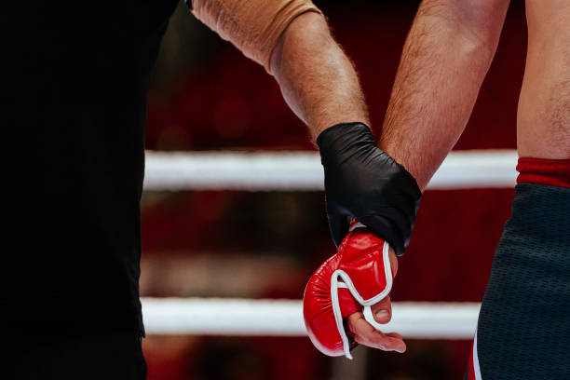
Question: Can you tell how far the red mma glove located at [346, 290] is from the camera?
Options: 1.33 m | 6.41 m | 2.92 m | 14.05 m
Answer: 1.33 m

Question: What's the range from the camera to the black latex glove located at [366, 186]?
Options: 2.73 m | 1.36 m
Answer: 1.36 m

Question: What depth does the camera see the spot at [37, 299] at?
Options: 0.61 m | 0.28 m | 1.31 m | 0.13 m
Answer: 1.31 m

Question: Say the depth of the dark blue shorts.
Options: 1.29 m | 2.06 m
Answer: 1.29 m

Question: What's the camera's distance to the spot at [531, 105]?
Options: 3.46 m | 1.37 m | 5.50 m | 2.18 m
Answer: 1.37 m

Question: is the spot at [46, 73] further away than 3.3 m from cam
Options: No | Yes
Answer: No

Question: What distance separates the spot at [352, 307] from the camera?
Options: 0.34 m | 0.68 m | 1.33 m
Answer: 1.33 m

